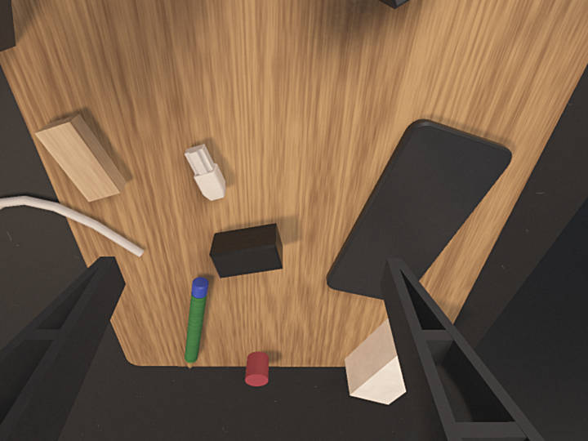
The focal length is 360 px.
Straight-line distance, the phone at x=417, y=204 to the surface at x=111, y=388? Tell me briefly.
It comes to 37.6 centimetres.
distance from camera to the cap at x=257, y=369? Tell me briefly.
Close to 33.8 centimetres.
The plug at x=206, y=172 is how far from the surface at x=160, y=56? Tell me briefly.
About 6.6 centimetres, straight-line.
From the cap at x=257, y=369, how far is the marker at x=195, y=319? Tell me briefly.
It comes to 8.4 centimetres.
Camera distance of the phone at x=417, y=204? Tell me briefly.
It's 23.9 centimetres away.
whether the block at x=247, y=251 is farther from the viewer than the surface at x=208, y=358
No
